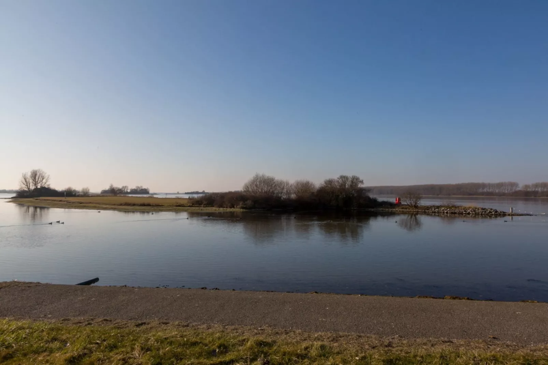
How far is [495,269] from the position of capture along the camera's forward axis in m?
13.2

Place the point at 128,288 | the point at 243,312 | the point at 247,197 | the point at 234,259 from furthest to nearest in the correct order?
1. the point at 247,197
2. the point at 234,259
3. the point at 128,288
4. the point at 243,312

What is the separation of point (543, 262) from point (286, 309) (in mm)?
13635

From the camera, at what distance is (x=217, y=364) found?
4156mm

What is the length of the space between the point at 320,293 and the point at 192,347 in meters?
5.19

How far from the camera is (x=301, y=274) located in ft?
40.7

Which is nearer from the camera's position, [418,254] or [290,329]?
[290,329]

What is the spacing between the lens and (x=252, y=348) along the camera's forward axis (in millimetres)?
4668

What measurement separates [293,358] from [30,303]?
6.84m

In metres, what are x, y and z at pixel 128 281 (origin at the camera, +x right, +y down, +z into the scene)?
(-5.03, 3.41, 11.50)

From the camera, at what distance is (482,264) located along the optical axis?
14.3 m

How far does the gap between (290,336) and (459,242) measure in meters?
19.0

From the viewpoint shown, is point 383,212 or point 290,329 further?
point 383,212

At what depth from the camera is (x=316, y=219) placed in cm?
3756

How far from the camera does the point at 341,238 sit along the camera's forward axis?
2173cm

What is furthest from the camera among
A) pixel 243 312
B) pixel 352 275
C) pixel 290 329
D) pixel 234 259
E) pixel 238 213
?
pixel 238 213

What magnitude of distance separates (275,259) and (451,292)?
7.26 metres

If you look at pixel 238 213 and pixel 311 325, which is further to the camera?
pixel 238 213

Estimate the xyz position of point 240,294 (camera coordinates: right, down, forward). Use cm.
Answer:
(-89, 294, 877)

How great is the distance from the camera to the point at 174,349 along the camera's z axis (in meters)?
4.57

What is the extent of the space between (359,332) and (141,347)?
364 cm

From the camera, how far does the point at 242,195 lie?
197 ft

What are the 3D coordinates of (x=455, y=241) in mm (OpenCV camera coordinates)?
(11629, 3745, 21297)
